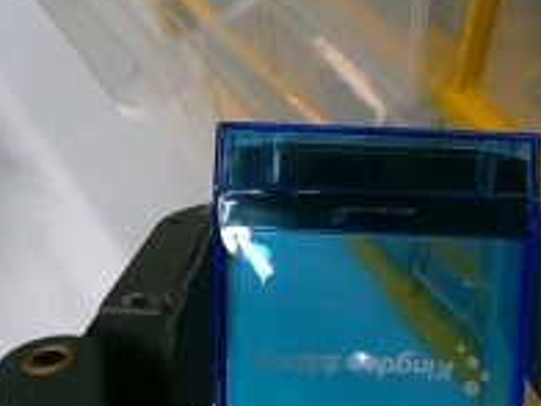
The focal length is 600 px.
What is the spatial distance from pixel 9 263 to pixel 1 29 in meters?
0.241

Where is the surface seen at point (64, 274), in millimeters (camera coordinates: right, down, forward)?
(-143, 50, 430)

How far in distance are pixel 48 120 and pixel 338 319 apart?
467 millimetres

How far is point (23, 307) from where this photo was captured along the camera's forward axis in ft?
1.385

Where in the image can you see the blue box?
(374,316)

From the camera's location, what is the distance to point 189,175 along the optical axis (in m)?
0.455

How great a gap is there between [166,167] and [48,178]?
93 millimetres

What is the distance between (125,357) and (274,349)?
0.080 ft

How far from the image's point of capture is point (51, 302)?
0.420 meters

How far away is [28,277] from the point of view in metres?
0.432

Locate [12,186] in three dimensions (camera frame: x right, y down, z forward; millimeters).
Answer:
(-197, -13, 473)

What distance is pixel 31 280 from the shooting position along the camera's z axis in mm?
431

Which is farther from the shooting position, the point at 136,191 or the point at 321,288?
the point at 136,191

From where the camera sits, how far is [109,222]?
0.445 m

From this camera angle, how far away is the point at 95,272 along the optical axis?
1.401 feet

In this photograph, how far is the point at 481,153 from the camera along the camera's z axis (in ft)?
0.247

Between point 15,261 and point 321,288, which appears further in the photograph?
point 15,261
